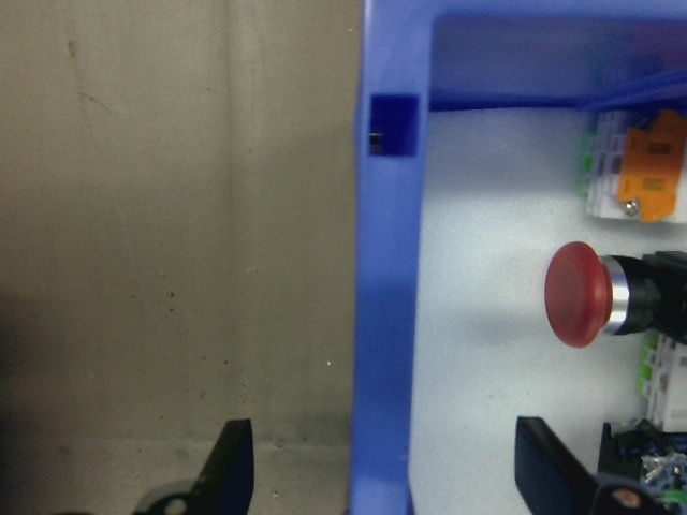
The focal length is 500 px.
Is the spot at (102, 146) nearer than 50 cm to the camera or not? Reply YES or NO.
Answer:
YES
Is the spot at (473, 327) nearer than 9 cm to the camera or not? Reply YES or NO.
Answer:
NO
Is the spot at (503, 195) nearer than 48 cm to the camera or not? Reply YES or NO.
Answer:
YES
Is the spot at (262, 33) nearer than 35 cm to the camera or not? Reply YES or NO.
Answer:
YES
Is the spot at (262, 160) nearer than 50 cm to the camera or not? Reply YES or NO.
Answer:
YES
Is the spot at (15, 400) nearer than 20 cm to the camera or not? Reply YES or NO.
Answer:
NO
